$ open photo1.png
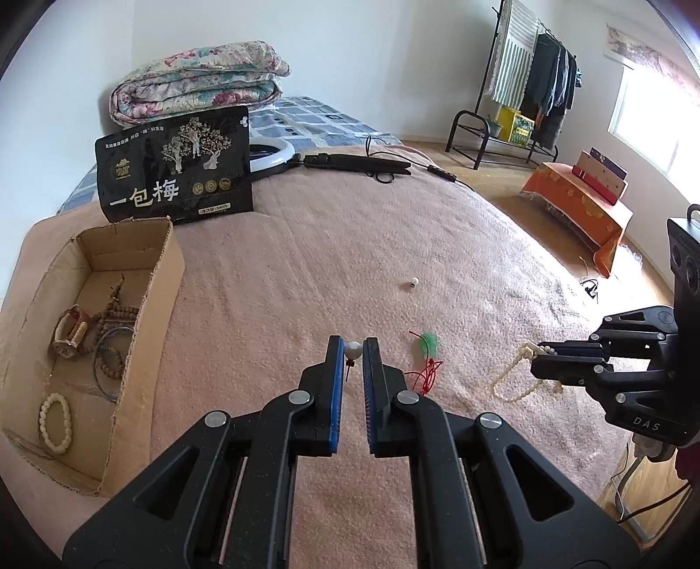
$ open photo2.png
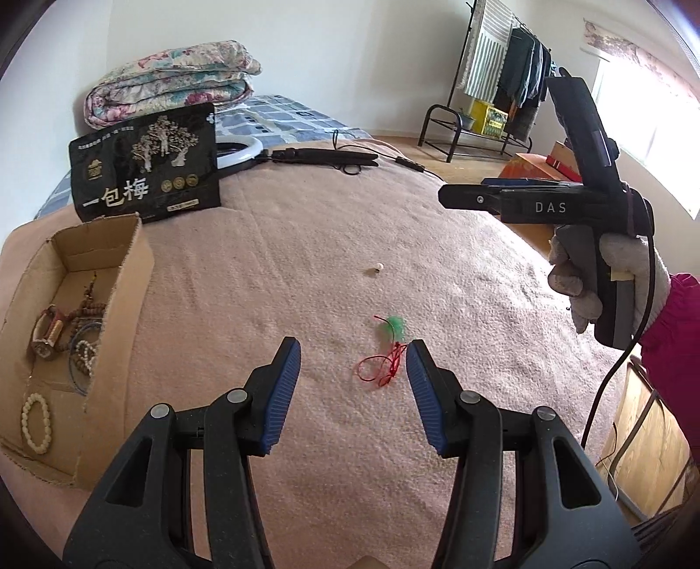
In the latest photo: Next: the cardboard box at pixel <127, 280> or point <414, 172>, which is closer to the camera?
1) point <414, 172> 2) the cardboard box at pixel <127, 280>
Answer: 2
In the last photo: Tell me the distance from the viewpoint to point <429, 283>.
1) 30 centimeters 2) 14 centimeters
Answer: 1
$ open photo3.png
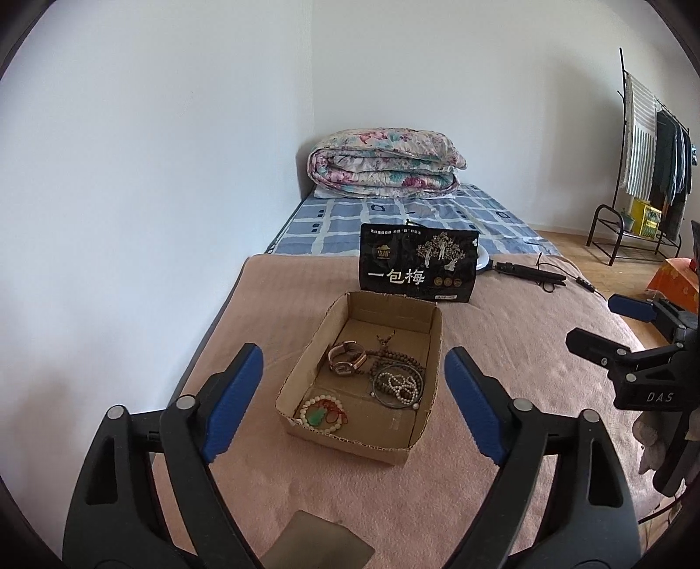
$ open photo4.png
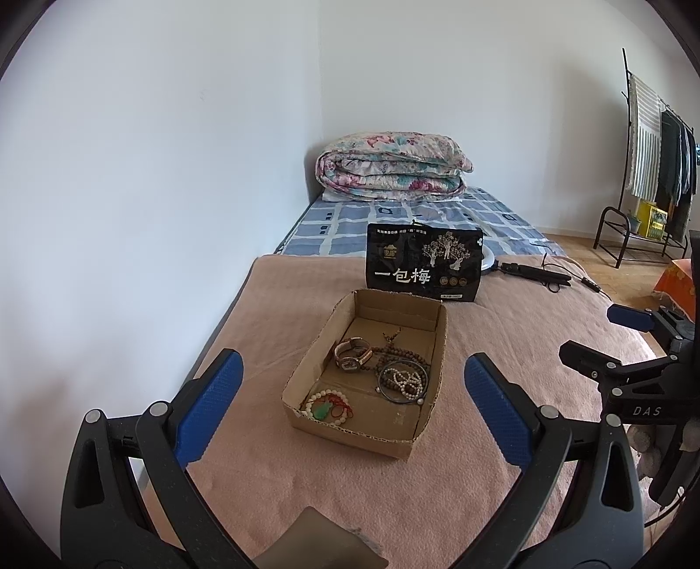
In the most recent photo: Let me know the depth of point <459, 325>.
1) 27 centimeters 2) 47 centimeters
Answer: 2
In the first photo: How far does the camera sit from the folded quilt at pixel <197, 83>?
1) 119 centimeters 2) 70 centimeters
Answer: 2
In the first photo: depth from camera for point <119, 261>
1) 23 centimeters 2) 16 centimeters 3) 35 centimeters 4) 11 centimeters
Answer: 1
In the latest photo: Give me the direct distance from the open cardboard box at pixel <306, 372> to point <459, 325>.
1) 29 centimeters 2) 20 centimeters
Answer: 1
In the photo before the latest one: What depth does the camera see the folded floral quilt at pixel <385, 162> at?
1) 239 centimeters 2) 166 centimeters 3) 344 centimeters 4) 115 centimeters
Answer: 4
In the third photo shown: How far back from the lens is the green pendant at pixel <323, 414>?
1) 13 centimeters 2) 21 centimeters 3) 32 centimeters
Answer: 3
